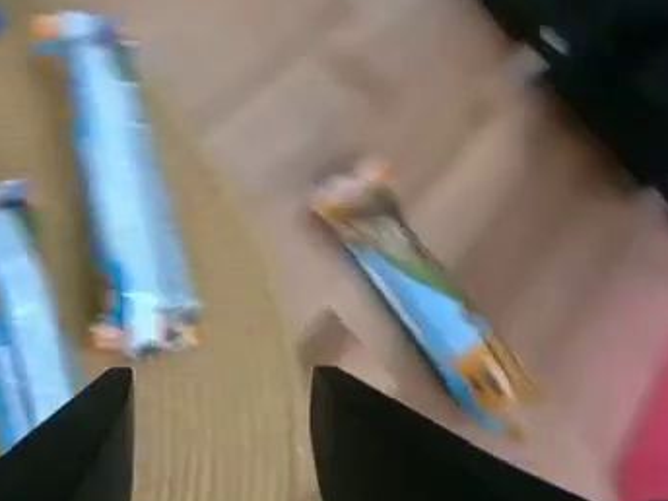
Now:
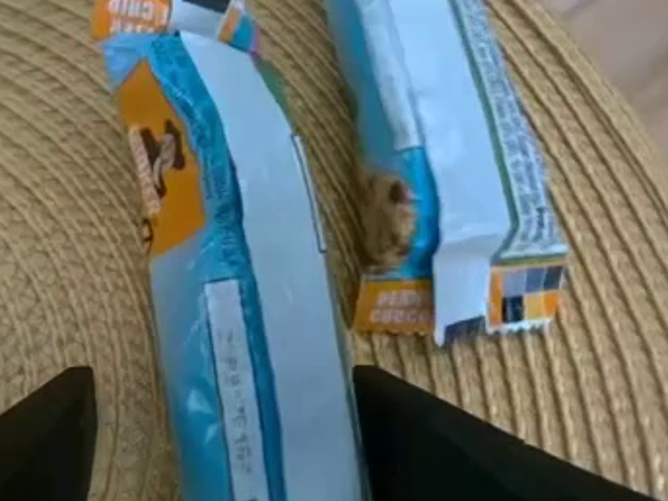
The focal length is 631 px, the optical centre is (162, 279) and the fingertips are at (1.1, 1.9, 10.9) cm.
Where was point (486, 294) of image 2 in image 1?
[153, 329]
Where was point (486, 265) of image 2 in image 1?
[151, 314]
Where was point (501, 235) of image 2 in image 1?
[158, 300]
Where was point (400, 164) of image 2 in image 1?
[107, 268]
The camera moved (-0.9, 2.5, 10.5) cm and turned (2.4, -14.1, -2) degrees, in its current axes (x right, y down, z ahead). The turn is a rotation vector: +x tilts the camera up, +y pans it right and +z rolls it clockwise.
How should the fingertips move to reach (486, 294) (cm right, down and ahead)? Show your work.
In image 1: (153, 329)
Lens distortion: small
Corrected for the turn = (153, 329) rotated by (-2.4, 14.1, 2) degrees = (309, 360)
Parallax in x = 309 − 486 = -177 px
Pixels from centre = 309 − 162 = 147 px
Depth = (focal length × move right − pixels from centre × move ahead) / parallax = (631 × (-0.9) − 147 × 10.5) / (-177) = (-567.9 − 1543.5) / (-177) = -2111.4 / (-177) = 11.9 cm
Right of the camera = (x − centre x) × depth / focal length = (486 − 162) × 11.9 / 631 = 6.1 cm
Down from the camera = (y − centre y) × depth / focal length = (294 − 279) × 11.9 / 631 = 0.3 cm
From the fingertips = (right, down, depth) − fingertips = (6.1, 0.3, 11.9) − (1.1, 1.9, 10.9) = (5.0, -1.6, 1.0) cm
If I closed now, would that point be between the fingertips? no
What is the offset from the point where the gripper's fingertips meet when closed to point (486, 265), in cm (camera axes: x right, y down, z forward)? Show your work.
In image 1: (151, 314)
Lens distortion: small
Corrected for the turn = (151, 314) rotated by (-2.4, 14.1, 2) degrees = (307, 344)
Parallax in x = 307 − 486 = -179 px
Pixels from centre = 307 − 162 = 145 px
Depth = (focal length × move right − pixels from centre × move ahead) / parallax = (631 × (-0.9) − 145 × 10.5) / (-179) = (-567.9 − 1522.5) / (-179) = -2090.4 / (-179) = 11.7 cm
Right of the camera = (x − centre x) × depth / focal length = (486 − 162) × 11.7 / 631 = 6.0 cm
Down from the camera = (y − centre y) × depth / focal length = (265 − 279) × 11.7 / 631 = -0.3 cm
From the fingertips = (right, down, depth) − fingertips = (6.0, -0.3, 11.7) − (1.1, 1.9, 10.9) = (4.9, -2.2, 0.8) cm
If I closed now, would that point be between the fingertips? maybe
